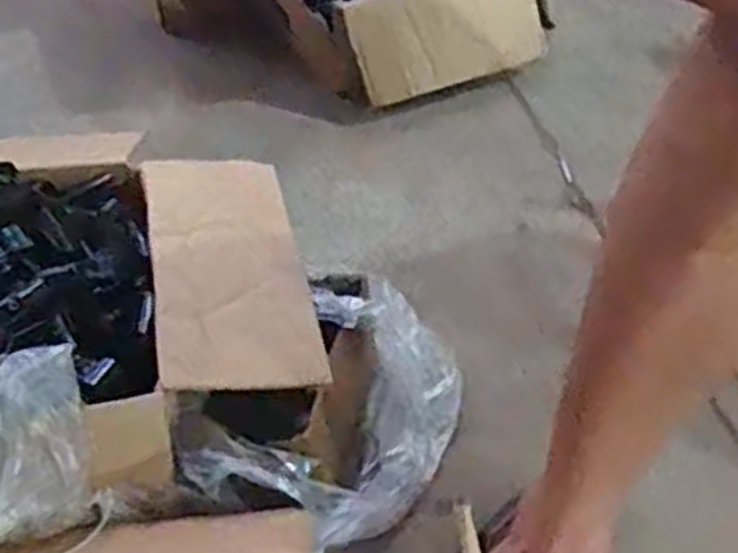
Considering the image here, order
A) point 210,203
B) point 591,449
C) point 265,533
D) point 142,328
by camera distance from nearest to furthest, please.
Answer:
1. point 591,449
2. point 265,533
3. point 142,328
4. point 210,203

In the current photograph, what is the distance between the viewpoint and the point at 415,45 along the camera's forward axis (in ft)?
3.977

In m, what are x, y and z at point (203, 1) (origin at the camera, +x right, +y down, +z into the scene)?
(-0.257, -0.427, 1.442)

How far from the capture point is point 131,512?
28.81 inches

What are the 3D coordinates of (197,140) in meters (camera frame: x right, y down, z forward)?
(-0.227, -0.180, 1.232)

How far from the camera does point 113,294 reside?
2.738 feet

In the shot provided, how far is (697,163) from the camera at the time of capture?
485mm

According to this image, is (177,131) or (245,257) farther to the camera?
(177,131)

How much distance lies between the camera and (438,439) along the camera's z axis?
2.844ft

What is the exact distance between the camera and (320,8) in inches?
47.58

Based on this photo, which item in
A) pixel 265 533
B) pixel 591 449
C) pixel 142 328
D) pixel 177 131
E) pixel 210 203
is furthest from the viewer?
pixel 177 131

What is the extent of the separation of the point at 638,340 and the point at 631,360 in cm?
1.9

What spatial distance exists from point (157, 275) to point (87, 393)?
0.151 meters

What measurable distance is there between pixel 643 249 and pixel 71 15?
1.487 meters

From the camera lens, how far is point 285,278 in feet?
2.862

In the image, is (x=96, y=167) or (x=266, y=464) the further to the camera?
(x=96, y=167)

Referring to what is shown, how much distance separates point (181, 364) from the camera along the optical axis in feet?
2.539

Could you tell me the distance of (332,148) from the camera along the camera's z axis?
119.8 cm

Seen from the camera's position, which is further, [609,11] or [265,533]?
[609,11]

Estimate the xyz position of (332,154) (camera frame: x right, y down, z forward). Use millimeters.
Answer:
(-46, -154, 1192)

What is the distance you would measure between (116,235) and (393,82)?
48.4 cm

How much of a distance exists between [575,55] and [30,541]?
3.324ft

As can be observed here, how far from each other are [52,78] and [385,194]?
0.563m
